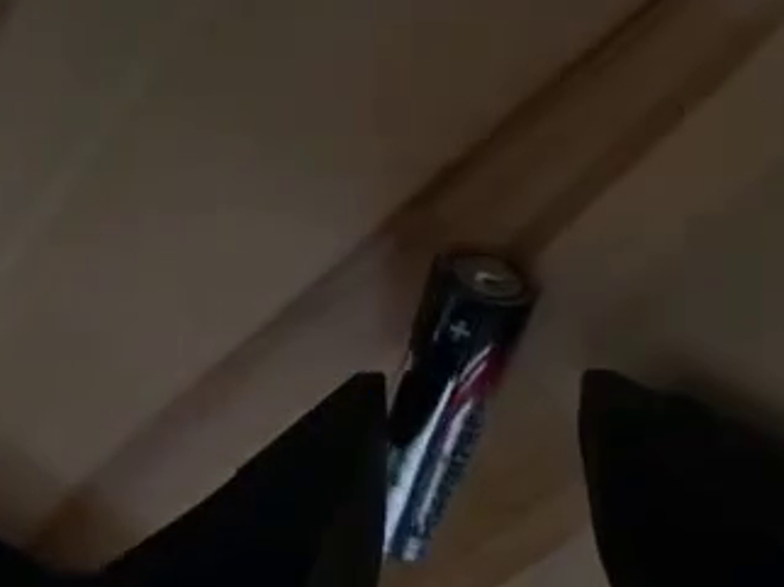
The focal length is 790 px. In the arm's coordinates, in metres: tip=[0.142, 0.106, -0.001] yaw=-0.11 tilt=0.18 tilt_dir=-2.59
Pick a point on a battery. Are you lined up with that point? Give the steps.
Battery: pixel (451, 398)
Where the gripper would land: (489, 408)
Offset right in the picture ~ -0.006 m
Offset up in the picture ~ 0.004 m
Picture right, in the arm's axes = (cos(yaw), sin(yaw)) = (cos(-0.11), sin(-0.11)) = (0.994, -0.110)
Picture up, in the arm's axes = (-sin(yaw), cos(yaw)) = (0.110, 0.994)
Move = offset right * picture right + offset up * picture up = -0.006 * (0.994, -0.110) + 0.004 * (0.110, 0.994) = (-0.006, 0.005) m
Target = tip + move = (0.142, 0.106) + (-0.006, 0.005) = (0.136, 0.111) m
Distance to move = sqrt((-0.006)**2 + 0.005**2) = 0.008 m
Lined up (within 0.02 m)? 0.008 < 0.02, so yes
